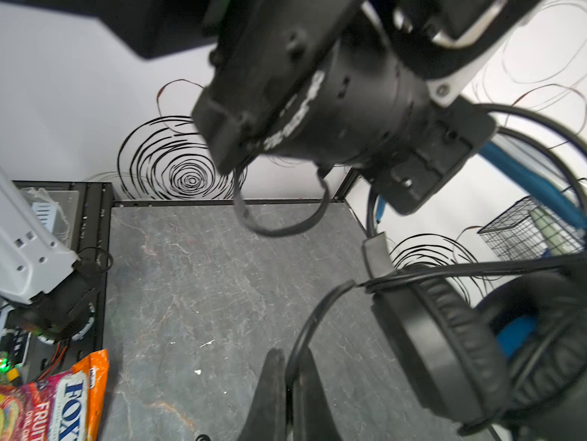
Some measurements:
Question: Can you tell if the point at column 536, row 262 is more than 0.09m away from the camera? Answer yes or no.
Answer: Yes.

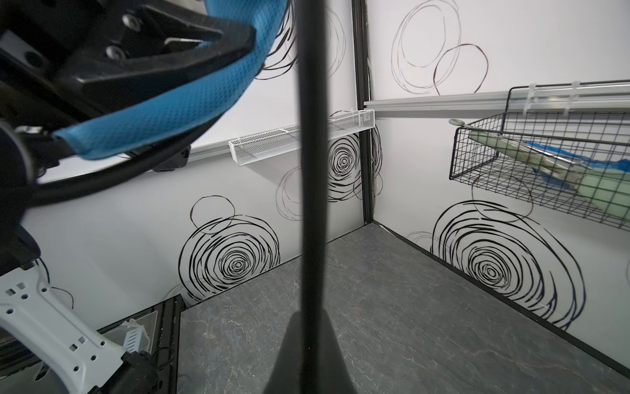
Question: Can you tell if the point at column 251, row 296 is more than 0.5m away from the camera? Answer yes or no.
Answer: Yes.

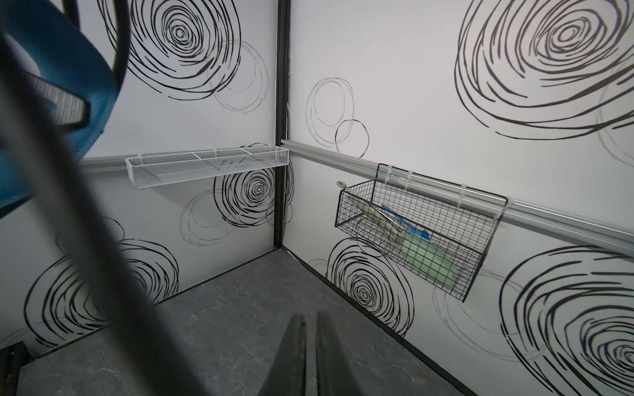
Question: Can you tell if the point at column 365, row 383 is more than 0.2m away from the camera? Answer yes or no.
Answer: Yes.

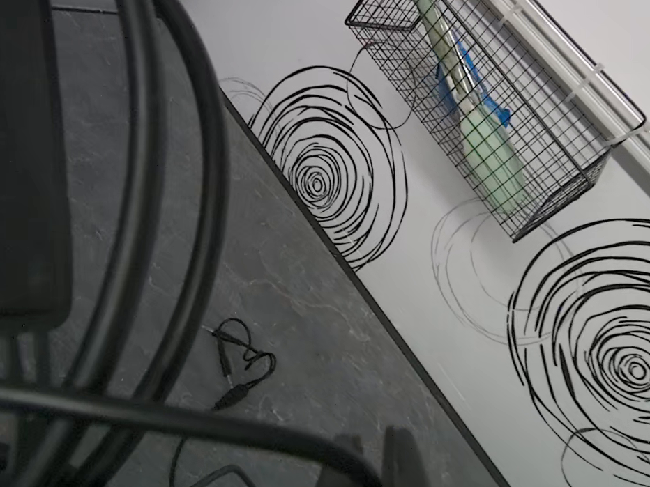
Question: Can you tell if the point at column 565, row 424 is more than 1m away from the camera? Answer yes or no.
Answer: No.

